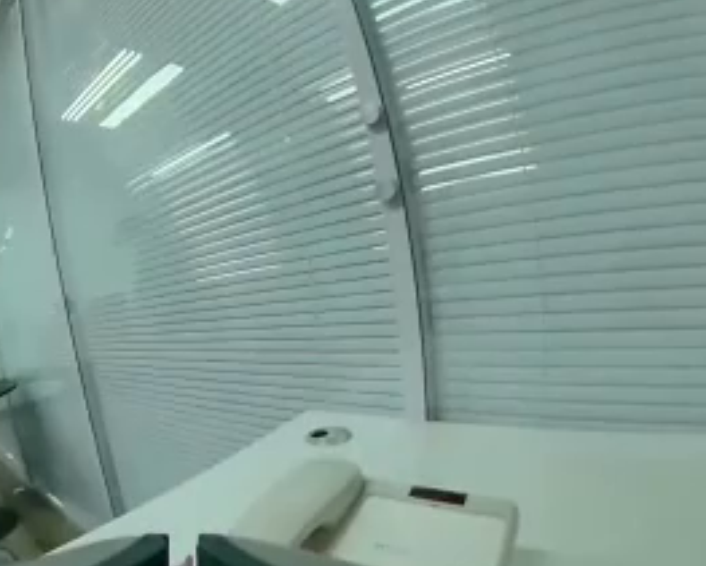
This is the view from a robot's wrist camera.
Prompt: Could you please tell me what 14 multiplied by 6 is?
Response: 14 multiplied by 6 is 84.

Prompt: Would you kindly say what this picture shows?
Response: It shows a pale desk telephone on a white desk beside a glass partition with horizontal slats.

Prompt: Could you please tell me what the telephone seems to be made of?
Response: It seems to be made of plastic.

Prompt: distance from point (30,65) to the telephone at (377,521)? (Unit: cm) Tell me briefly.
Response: approx 166.8cm

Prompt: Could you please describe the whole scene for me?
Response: A white desk stands in front of glass panels with horizontal blinds or stripes, and bright ceiling lights are reflected in the glass. A pale telephone with a handset sits on the desk near a round cable hole. Dark gripper tips are visible along the bottom edge of the view.

